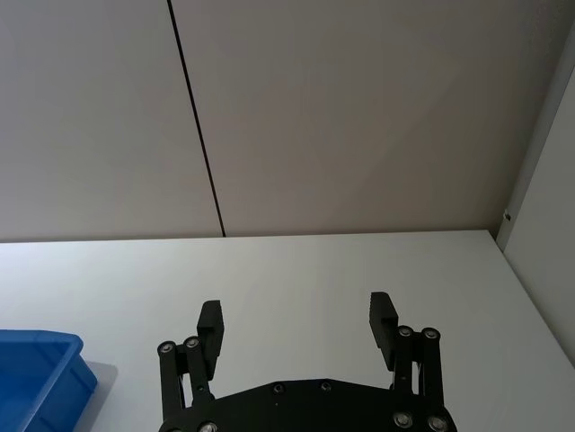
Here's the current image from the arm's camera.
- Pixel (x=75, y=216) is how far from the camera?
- roughly 59.7 centimetres
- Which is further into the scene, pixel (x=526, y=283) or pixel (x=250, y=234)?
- pixel (x=250, y=234)
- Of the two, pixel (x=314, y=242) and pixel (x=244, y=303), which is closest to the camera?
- pixel (x=244, y=303)
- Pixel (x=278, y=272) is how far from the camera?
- roughly 51.8 centimetres
